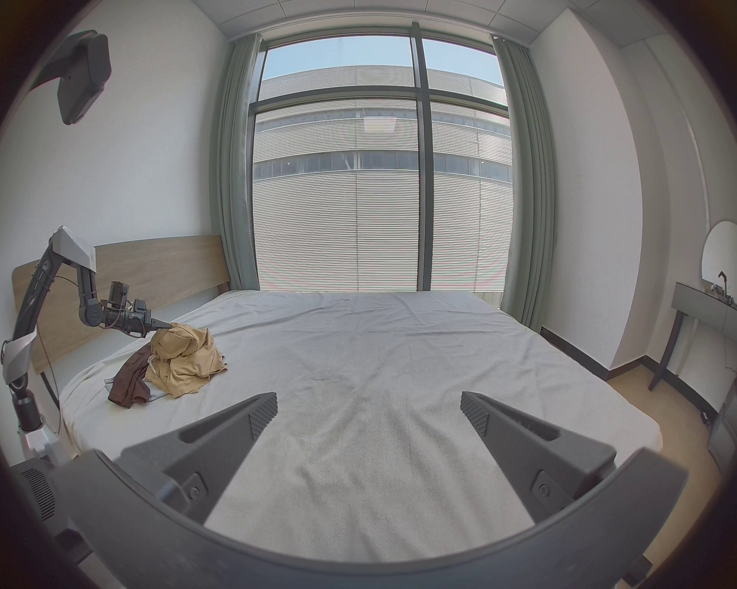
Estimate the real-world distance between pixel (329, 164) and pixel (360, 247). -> 2.4 feet.
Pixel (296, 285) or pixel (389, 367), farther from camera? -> Pixel (296, 285).
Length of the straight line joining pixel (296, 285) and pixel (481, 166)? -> 5.9 feet.
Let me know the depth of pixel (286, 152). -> 4.4 feet.
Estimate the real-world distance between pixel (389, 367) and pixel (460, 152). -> 5.4 feet.
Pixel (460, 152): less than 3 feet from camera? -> No.
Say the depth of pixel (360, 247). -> 5.1 feet.
